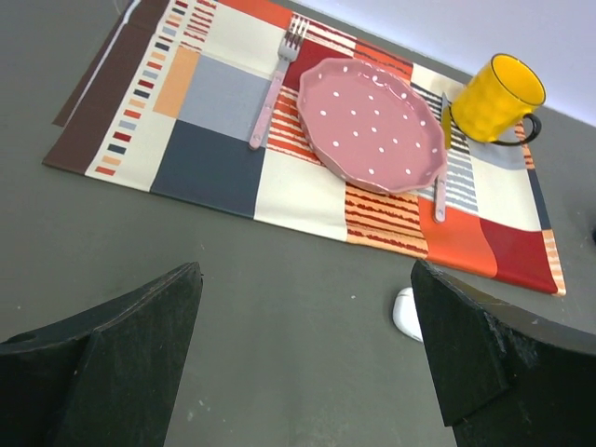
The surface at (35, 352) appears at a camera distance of 62 mm.
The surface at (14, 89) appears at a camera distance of 313 mm.
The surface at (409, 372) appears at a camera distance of 328 mm.
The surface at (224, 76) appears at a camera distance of 403 mm.
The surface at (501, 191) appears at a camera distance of 486 mm.
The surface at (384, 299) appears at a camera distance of 353 mm.
